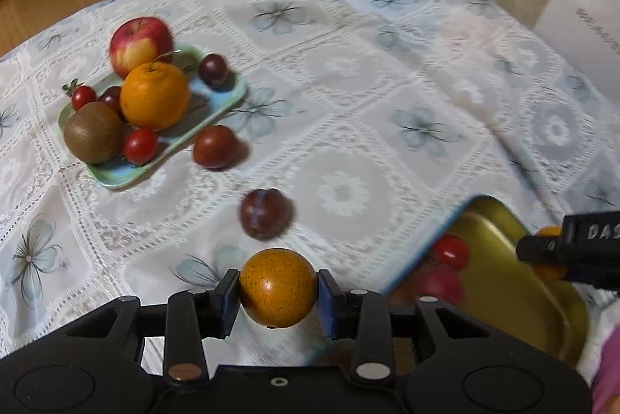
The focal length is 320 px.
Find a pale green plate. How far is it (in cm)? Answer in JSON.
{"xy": [230, 97], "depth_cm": 32.8}
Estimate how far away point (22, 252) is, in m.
0.215
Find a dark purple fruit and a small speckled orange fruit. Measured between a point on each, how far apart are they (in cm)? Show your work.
Dark purple fruit: pixel (265, 213), depth: about 23.9 cm
Small speckled orange fruit: pixel (277, 288), depth: about 13.2 cm
Difference in the image plane: about 3.0 cm
Depth difference = 23.9 - 13.2 = 10.7 cm
Straight-line distance = sqrt(difference in the image plane^2 + depth difference^2) = sqrt(3.0^2 + 10.7^2) = 11.1 cm
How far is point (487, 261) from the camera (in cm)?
25.6
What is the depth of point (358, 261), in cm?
24.4
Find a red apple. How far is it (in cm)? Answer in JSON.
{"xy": [140, 43], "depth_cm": 26.9}
